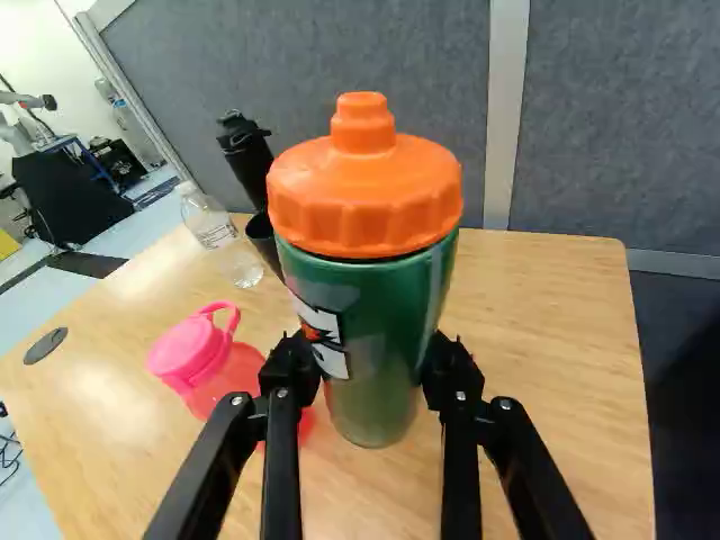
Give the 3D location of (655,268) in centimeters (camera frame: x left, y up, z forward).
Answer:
(-46.1, 2.1, 42.1)

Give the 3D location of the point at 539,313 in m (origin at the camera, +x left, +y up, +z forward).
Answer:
(-0.216, -0.041, 0.339)

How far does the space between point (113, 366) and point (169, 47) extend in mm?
646

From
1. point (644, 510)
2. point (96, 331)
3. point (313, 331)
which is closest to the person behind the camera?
point (313, 331)

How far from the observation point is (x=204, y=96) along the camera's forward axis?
23.32 inches

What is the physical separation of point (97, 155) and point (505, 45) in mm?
6460

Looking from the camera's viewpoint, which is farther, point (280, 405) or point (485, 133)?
point (485, 133)

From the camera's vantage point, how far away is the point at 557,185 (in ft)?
1.338

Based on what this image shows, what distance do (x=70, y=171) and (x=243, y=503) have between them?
470.8 centimetres

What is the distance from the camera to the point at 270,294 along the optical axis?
500 millimetres

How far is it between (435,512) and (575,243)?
0.404 metres

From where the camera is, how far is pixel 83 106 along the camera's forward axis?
4.302 meters

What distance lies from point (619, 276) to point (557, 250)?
0.271ft

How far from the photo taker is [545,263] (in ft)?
1.287

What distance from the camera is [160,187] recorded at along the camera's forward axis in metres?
4.170

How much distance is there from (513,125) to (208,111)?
2.144 feet

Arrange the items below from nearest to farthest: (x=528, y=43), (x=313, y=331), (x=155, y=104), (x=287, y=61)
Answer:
1. (x=313, y=331)
2. (x=528, y=43)
3. (x=287, y=61)
4. (x=155, y=104)

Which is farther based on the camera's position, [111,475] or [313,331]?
[111,475]

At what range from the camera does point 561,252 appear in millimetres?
399

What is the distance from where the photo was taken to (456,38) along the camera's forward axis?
343 mm

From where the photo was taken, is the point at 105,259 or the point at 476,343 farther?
the point at 105,259

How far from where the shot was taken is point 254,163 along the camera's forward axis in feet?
1.512

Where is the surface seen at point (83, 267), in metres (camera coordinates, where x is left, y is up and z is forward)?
(3.016, 0.148, 2.768)
